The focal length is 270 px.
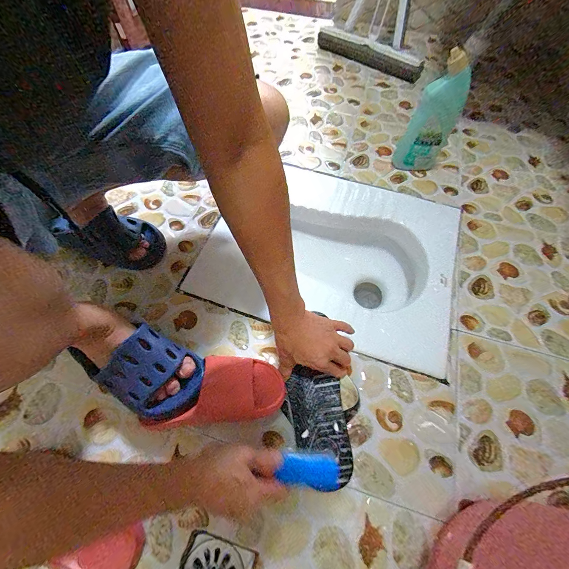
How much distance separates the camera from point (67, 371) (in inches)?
18.36

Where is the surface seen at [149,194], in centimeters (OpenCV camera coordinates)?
(-33.0, -21.9, 65.9)

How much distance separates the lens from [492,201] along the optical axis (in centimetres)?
66.4

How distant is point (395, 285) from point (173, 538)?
26.05 inches

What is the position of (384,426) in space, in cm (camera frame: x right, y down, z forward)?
(16.2, 23.2, 44.6)

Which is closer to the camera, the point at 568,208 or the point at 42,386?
the point at 42,386

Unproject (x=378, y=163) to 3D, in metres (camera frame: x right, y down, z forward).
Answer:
(0.247, -0.321, 0.722)

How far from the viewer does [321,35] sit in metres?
0.99

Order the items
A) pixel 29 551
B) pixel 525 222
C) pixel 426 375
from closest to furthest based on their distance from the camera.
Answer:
pixel 29 551, pixel 426 375, pixel 525 222

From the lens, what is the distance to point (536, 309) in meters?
0.54

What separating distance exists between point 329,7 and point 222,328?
1648 mm

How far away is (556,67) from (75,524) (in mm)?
1449

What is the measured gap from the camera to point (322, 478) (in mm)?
390

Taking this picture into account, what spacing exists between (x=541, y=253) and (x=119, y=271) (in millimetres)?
899

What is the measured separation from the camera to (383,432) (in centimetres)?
44.2

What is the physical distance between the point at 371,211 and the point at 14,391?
2.532 feet

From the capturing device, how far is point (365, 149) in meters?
0.75

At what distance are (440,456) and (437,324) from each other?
0.22 meters

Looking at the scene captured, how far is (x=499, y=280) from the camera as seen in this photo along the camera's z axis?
566 mm

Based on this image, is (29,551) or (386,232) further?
(386,232)

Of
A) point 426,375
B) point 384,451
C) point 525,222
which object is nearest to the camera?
point 384,451

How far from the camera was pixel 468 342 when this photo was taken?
0.50 meters

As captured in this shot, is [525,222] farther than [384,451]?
Yes
